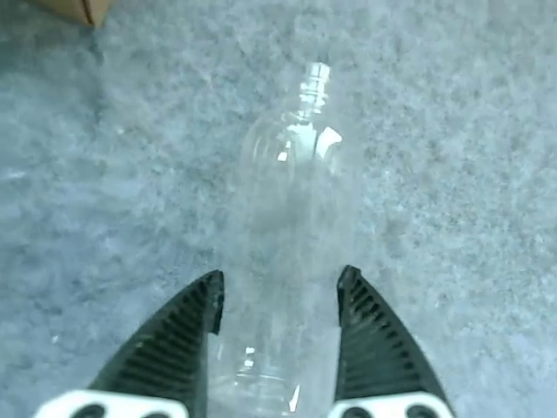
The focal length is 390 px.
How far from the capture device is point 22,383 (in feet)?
0.393

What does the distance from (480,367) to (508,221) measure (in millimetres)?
67

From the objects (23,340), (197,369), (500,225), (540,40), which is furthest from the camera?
(540,40)

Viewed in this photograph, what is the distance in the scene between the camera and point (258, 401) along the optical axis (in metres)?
0.134

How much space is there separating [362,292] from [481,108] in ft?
0.414

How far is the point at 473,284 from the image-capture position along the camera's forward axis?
0.171m

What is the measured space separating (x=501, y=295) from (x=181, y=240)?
139mm

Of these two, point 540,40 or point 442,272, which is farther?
point 540,40

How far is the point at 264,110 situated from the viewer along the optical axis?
0.158 m

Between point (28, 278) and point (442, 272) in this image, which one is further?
point (442, 272)

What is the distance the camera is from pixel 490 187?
18.3 cm

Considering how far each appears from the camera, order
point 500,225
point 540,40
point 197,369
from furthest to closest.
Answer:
point 540,40, point 500,225, point 197,369

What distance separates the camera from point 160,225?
0.457 ft

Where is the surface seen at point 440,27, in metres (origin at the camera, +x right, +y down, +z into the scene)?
(0.074, -0.088, 0.191)

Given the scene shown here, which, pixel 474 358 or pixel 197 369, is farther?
pixel 474 358

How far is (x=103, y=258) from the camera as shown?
132 millimetres

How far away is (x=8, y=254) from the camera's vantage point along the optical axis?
125 millimetres

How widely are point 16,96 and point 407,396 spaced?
0.489ft

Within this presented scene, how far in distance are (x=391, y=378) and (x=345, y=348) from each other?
1.3 cm

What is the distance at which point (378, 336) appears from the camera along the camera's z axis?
9.7 cm

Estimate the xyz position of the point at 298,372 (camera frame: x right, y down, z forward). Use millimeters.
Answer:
(4, 57, 138)

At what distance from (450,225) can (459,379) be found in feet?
0.208

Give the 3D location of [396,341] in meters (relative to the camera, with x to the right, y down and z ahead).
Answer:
(0.026, 0.032, 0.095)
